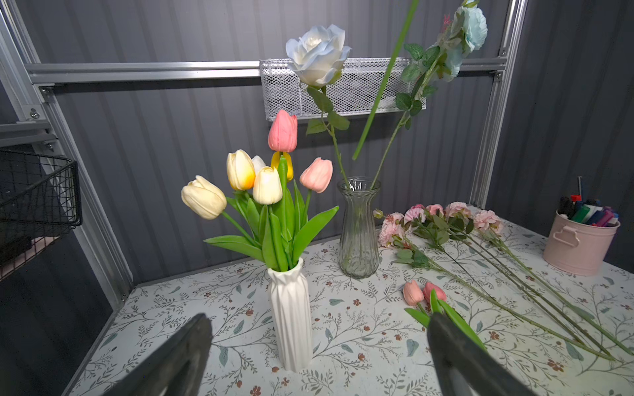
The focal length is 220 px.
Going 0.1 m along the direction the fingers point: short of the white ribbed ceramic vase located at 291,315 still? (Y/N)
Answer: Y.
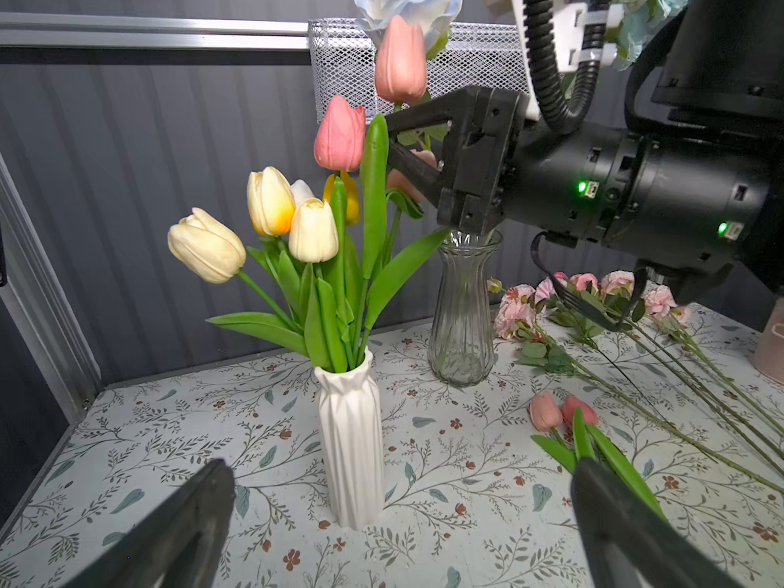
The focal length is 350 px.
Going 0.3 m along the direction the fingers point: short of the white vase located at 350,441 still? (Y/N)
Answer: N.
